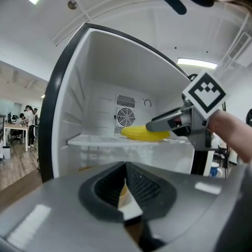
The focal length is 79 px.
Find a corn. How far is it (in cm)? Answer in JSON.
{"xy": [143, 134], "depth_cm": 22.2}
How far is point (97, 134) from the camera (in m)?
0.31
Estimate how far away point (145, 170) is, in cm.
7.9
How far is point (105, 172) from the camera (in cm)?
7.8
